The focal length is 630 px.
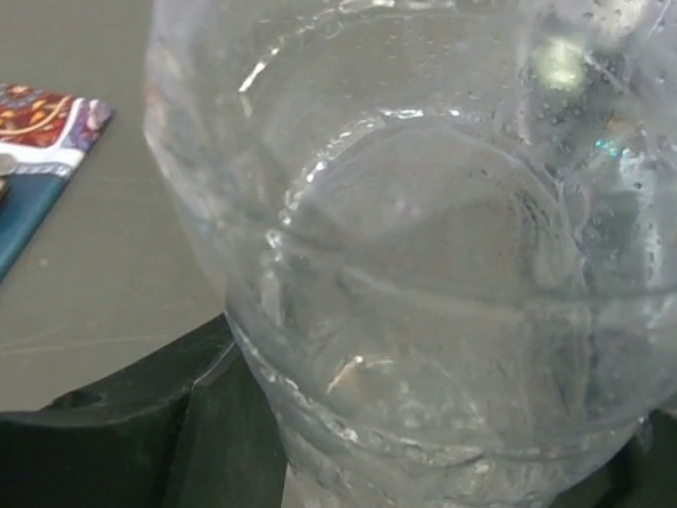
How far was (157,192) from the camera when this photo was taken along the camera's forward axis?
0.553 meters

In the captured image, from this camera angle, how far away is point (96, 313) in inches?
19.43

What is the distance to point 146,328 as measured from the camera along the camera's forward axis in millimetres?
486

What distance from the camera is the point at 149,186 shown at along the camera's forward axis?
1.825 ft

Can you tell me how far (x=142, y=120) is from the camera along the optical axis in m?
0.596

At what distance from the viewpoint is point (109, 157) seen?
1.881ft

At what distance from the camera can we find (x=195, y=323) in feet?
1.599

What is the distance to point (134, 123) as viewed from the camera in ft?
1.948

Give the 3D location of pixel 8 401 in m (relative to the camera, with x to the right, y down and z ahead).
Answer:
(-0.224, 0.100, 0.461)

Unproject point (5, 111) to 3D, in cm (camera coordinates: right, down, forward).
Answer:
(-30.1, -13.1, 59.1)

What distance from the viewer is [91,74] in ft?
2.062

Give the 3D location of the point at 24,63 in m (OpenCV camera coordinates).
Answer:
(-0.308, -0.189, 0.635)

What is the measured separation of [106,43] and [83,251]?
0.254m
